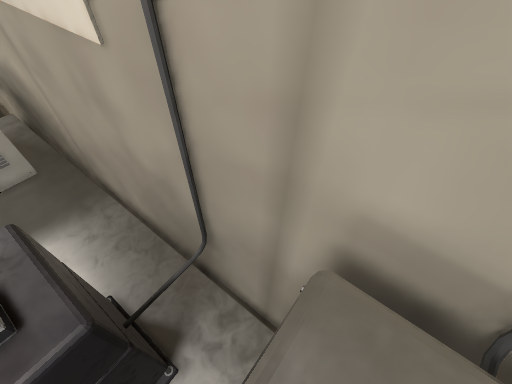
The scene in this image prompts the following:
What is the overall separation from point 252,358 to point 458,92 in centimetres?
72.4

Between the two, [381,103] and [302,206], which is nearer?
[381,103]

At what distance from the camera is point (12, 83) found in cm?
100.3

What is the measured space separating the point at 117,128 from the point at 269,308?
58.0 cm

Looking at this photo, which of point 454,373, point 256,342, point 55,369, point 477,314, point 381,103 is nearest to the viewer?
point 454,373

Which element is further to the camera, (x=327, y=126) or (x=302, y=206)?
(x=302, y=206)

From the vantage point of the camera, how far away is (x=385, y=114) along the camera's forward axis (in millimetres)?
196

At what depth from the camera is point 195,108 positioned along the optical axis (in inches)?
13.58

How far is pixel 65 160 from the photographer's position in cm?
115.0

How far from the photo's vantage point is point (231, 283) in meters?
0.764

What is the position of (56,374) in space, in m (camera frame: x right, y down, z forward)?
(-0.246, 0.225, 0.315)

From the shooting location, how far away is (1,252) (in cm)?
38.7

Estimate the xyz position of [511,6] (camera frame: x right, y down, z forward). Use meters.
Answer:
(0.127, -0.092, 0.127)

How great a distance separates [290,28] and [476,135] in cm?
15.3

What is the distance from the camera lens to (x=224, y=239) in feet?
1.892

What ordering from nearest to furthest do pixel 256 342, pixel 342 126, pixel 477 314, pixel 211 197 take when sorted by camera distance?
pixel 342 126, pixel 477 314, pixel 211 197, pixel 256 342

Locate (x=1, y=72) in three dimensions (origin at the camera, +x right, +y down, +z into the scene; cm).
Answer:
(-100.5, -47.2, 100.8)

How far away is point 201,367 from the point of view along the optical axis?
0.653 m

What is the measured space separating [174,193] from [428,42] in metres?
0.543

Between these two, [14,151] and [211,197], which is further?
[14,151]

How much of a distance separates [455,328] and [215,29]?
1.346 feet

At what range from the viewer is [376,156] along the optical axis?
0.222 metres

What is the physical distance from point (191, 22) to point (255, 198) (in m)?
0.232
